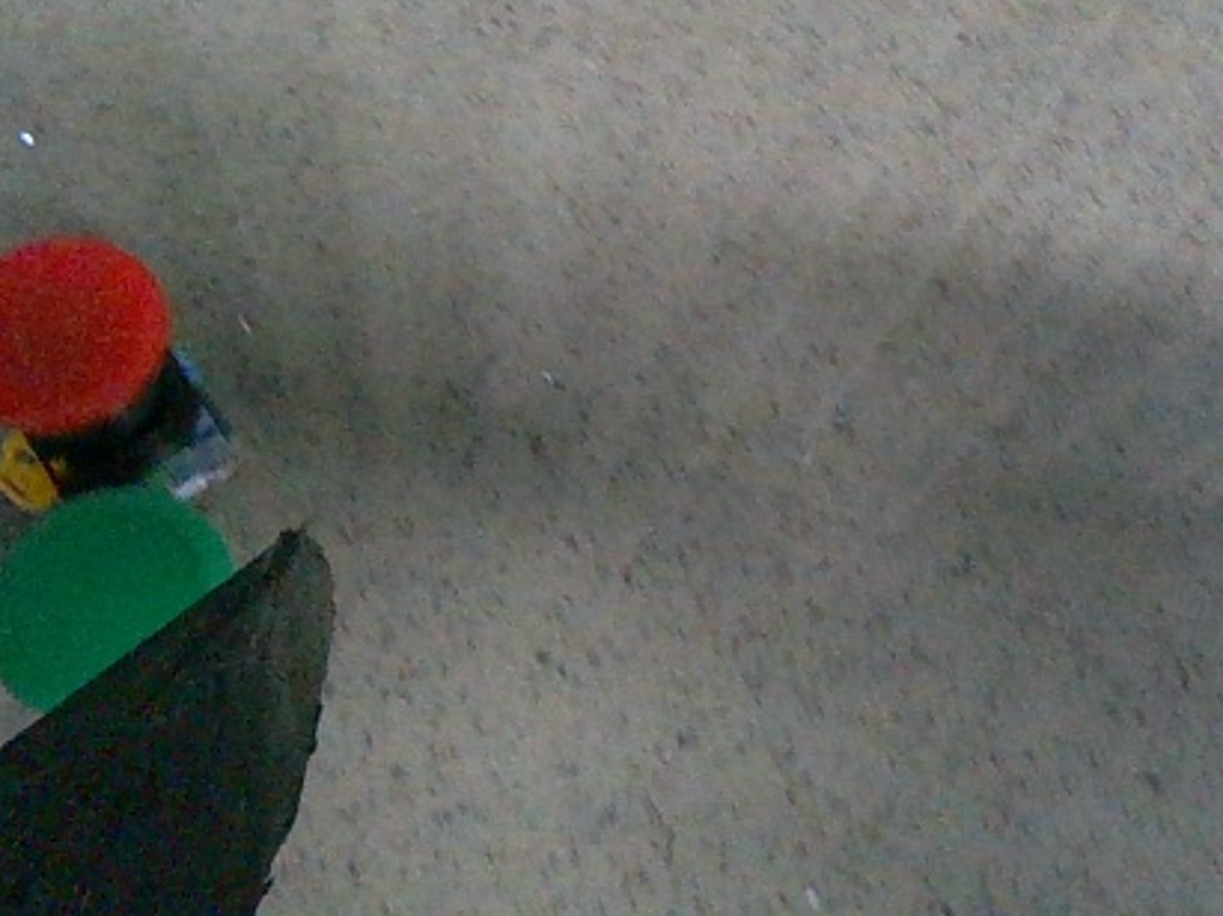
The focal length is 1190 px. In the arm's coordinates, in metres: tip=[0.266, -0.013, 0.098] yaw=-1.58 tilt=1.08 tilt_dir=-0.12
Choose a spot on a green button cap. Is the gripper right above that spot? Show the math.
Green button cap: at (93, 584)
Where the gripper would land: (569, 834)
Offset right in the image: about -0.081 m
Offset up in the image: about 0.023 m
Image right, in the arm's axes = (cos(yaw), sin(yaw)) = (cos(-1.58), sin(-1.58)) = (-0.009, -1.000)
Image up, in the arm's axes = (-sin(yaw), cos(yaw)) = (1.000, -0.009)
Move = offset right * image right + offset up * image up = -0.081 * (-0.009, -1.000) + 0.023 * (1.000, -0.009) = (0.024, 0.081) m
Target = tip + move = (0.266, -0.013) + (0.024, 0.081) = (0.290, 0.068) m
Length of the move = sqrt(0.024^2 + 0.081^2) = 0.084 m
Lined up (within 0.02 m)? 0.084 >= 0.02, so no
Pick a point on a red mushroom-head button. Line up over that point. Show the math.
Red mushroom-head button: at (58, 337)
Where the gripper would land: (569, 834)
Offset right in the image: about -0.094 m
Offset up in the image: about 0.059 m
Image right, in the arm's axes = (cos(yaw), sin(yaw)) = (cos(-1.58), sin(-1.58)) = (-0.009, -1.000)
Image up, in the arm's axes = (-sin(yaw), cos(yaw)) = (1.000, -0.009)
Move = offset right * image right + offset up * image up = -0.094 * (-0.009, -1.000) + 0.059 * (1.000, -0.009) = (0.060, 0.093) m
Target = tip + move = (0.266, -0.013) + (0.060, 0.093) = (0.326, 0.080) m
Length of the move = sqrt(0.060^2 + 0.093^2) = 0.111 m
Lined up before moving (within 0.02 m)? 0.111 >= 0.02, so no
